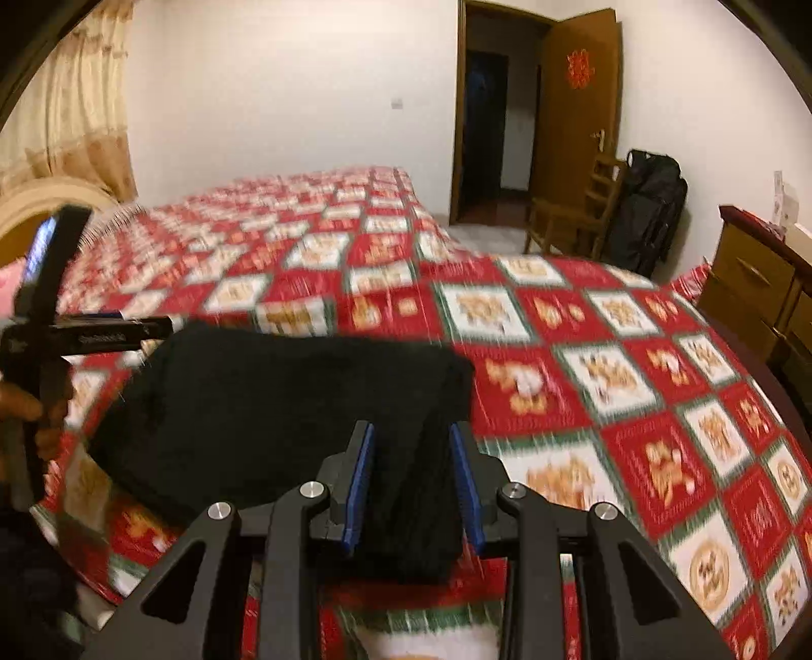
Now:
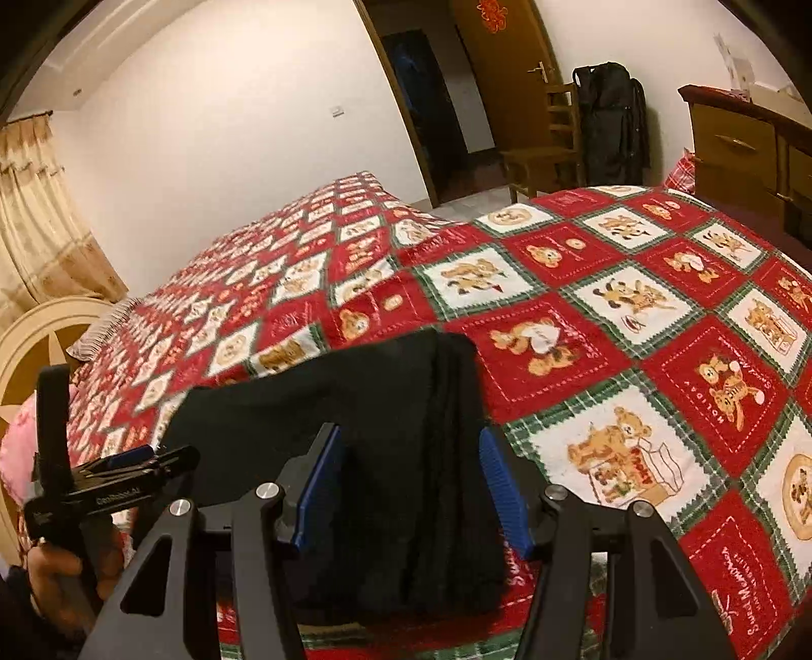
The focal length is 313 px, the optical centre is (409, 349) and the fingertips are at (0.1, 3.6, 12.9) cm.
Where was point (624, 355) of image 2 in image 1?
[589, 418]
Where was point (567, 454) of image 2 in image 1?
[526, 478]
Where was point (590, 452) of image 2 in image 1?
[544, 483]
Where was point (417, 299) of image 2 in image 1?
[430, 313]
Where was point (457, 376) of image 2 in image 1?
[459, 389]
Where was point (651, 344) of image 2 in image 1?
[613, 418]
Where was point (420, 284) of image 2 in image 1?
[435, 300]
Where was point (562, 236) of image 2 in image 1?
[567, 302]
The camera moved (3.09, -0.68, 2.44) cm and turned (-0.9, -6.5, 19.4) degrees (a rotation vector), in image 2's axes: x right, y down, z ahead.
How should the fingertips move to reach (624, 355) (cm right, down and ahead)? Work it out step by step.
Same point in image 1: (589, 418)
Lens distortion: too large to triangulate
Depth by eye ≈ 15.8 cm
Right of the camera ≈ 13.2 cm
Down from the camera ≈ 0.4 cm
Offset = (right, down, depth) - fingertips = (13.2, 0.4, 15.8) - (0.1, 3.6, 12.9) = (13.1, -3.2, 2.9) cm
Between the fingers? no
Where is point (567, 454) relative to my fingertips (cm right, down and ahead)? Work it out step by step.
Same point in image 1: (526, 478)
Lens distortion: significant, but it mostly cancels in the depth
Without the rotation = (526, 478) rotated by (0.9, 6.5, -19.4) degrees = (605, 425)
Disparity in x = 605 - 567 = 38 px
Pixels from centre = 605 - 409 = 196 px
Depth = (focal length × move right - pixels from centre × move ahead) / disparity = (313 × 3.09 - 196 × 2.44) / 38 = (967.17 - 478.24) / 38 = 488.93 / 38 = 12.9 cm
Right of the camera ≈ 7.5 cm
Down from the camera ≈ 5.0 cm
Offset = (right, down, depth) - fingertips = (7.5, 5.0, 12.9) - (0.1, 3.6, 12.9) = (7.4, 1.4, 0.0) cm
Between the fingers? no
